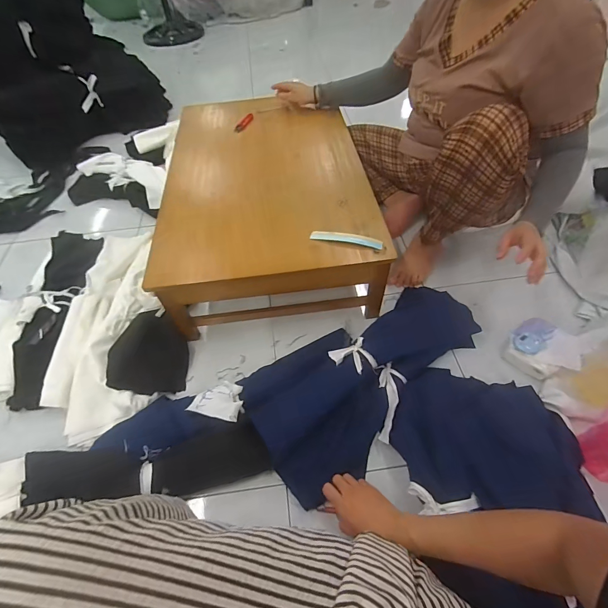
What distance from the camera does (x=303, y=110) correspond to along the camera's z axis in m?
1.03

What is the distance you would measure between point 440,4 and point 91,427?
3.812 ft

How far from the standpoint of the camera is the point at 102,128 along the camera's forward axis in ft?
4.86

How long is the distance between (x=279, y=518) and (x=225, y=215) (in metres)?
0.61

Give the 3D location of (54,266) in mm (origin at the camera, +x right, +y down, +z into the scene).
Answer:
(-675, -100, 921)

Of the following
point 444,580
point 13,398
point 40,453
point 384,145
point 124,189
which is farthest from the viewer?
point 124,189

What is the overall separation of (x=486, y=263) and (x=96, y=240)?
1100mm

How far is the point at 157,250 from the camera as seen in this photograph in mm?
695

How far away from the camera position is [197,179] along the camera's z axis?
848 mm

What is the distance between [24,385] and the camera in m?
0.72

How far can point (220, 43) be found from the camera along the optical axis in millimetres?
1989

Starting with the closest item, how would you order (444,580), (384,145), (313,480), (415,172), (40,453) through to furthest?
1. (444,580)
2. (313,480)
3. (40,453)
4. (415,172)
5. (384,145)

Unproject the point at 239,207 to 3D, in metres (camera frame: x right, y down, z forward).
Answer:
(-0.146, -0.216, 0.764)

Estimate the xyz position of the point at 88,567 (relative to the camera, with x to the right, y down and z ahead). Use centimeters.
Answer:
(-15.8, 19.3, 25.0)

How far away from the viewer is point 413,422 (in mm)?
620

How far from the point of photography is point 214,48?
6.408ft

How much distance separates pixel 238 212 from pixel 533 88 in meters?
0.64

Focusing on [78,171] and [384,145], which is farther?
[78,171]

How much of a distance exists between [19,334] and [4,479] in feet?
1.04

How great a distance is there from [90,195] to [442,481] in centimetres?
133.5

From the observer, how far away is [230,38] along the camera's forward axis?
2035 mm

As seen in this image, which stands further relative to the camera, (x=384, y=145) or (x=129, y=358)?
(x=384, y=145)

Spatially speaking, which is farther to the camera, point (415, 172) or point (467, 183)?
point (415, 172)
